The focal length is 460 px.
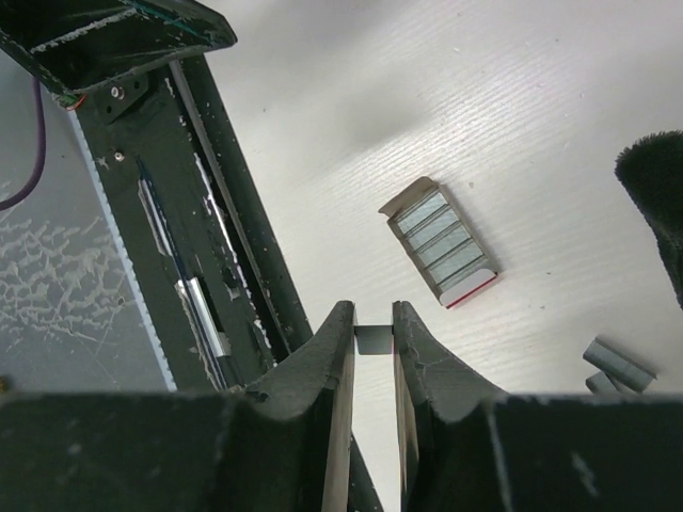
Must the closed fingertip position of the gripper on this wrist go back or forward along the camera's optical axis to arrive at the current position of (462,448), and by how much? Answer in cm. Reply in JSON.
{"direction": "back", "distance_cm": 10.4}

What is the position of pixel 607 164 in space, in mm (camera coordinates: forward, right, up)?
(239, 145, 50)

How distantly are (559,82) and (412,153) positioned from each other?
0.094 meters

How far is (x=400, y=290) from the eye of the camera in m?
0.308

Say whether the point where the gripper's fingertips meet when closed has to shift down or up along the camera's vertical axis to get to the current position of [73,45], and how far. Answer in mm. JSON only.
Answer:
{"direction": "up", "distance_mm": 103}

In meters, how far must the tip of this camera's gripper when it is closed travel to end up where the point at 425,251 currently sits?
0.153

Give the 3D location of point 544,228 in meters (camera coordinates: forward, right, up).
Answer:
(0.259, 0.118, 0.016)

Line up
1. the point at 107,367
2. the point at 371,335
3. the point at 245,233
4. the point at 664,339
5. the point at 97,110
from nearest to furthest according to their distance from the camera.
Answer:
1. the point at 371,335
2. the point at 664,339
3. the point at 245,233
4. the point at 97,110
5. the point at 107,367

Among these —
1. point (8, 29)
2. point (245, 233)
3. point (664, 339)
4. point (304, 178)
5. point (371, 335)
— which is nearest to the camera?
point (371, 335)

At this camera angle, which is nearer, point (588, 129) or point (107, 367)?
point (588, 129)

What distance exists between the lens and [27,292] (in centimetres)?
51.8

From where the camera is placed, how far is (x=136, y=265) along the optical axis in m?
0.427

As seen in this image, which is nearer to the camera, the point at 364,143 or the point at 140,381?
the point at 364,143

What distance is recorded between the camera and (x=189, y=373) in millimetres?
408

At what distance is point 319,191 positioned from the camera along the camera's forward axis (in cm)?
33.2

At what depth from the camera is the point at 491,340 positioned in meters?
0.280

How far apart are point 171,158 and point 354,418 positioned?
258 millimetres

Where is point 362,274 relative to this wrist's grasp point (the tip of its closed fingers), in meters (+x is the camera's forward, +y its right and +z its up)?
(0.172, 0.004, 0.004)

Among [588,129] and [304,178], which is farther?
[304,178]

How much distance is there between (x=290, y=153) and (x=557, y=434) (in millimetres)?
326

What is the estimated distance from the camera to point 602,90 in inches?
9.34

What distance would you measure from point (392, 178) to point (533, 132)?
92mm

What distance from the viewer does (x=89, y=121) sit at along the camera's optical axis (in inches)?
17.22

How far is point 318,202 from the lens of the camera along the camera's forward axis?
1.093ft

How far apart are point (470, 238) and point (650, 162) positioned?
0.123m

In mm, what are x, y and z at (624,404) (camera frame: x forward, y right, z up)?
(32, 21, -11)

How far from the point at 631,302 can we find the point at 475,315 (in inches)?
3.45
